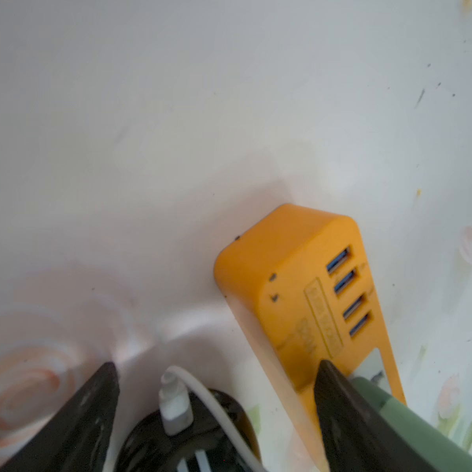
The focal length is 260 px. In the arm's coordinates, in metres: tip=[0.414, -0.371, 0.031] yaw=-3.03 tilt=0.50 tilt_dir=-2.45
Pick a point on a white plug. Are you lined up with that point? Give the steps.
White plug: pixel (176, 412)
Where the gripper would land: (200, 346)
Offset right in the image ≈ -0.016 m
Offset up in the image ≈ -0.010 m
Image right, in the arm's axes = (cos(yaw), sin(yaw)) = (cos(-3.03), sin(-3.03)) = (-0.994, -0.111)
Image up, in the arm's axes = (-sin(yaw), cos(yaw)) = (0.111, -0.994)
Move = offset right * image right + offset up * image up = -0.016 * (-0.994, -0.111) + (-0.010) * (0.111, -0.994) = (0.015, 0.012) m
New position = tip + move = (0.414, -0.371) + (0.015, 0.012) = (0.429, -0.359) m
Length of the move = sqrt(0.015^2 + 0.012^2) = 0.019 m
Lined up (within 0.02 m)? 0.019 < 0.02, so yes
